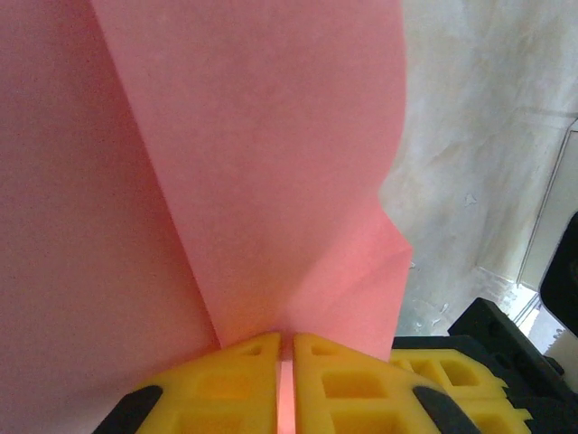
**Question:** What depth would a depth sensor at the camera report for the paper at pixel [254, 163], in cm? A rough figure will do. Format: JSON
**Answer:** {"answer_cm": 7}

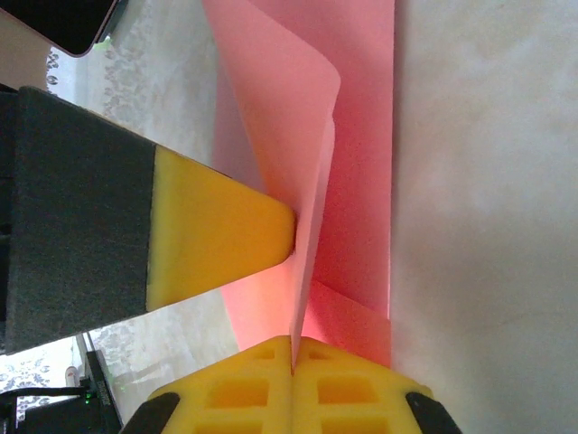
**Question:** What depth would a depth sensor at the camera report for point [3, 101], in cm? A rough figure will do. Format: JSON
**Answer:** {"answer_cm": 8}

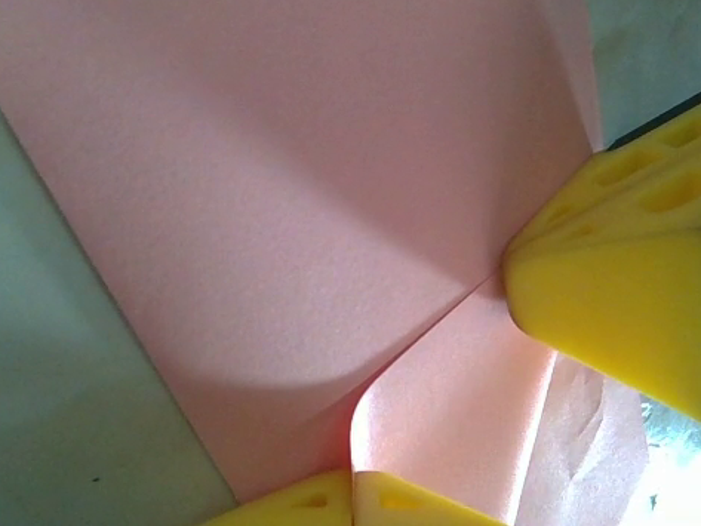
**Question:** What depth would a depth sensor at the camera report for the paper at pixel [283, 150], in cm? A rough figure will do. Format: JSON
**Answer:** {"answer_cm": 8}

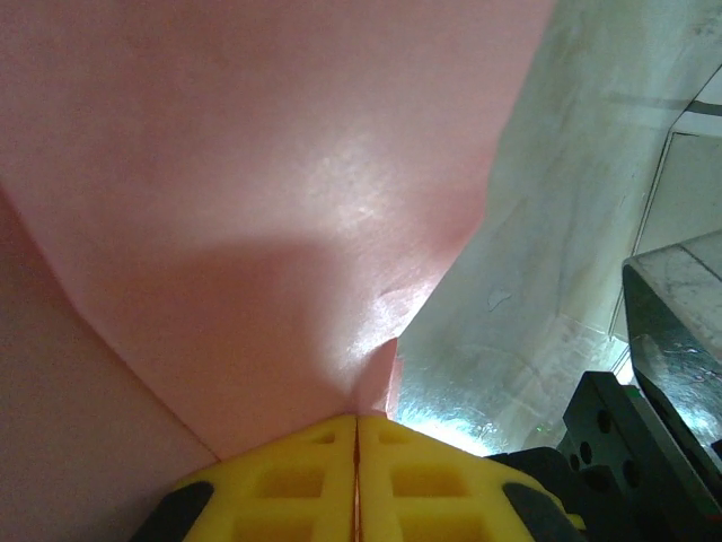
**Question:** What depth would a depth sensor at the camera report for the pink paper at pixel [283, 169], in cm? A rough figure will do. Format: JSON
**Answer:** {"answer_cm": 6}

